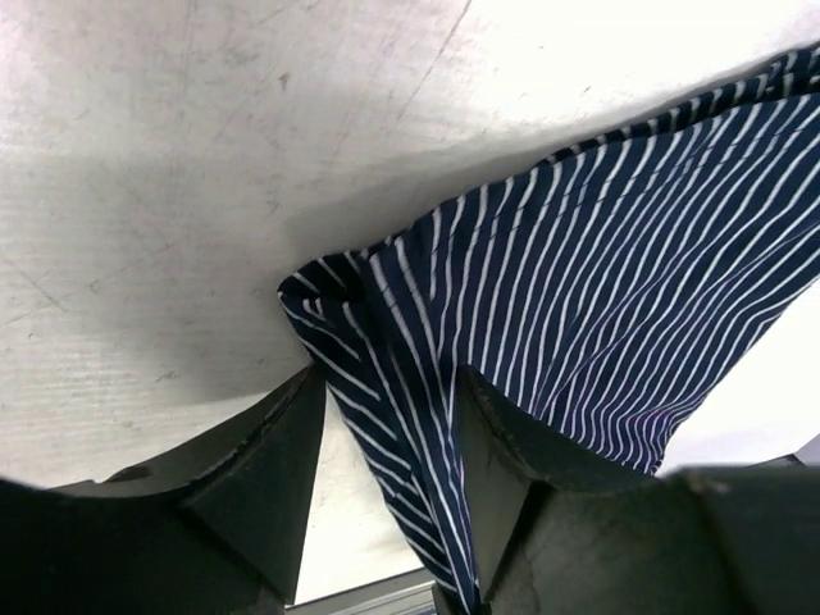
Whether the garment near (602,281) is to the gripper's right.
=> yes
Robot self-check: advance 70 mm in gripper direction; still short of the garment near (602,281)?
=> no
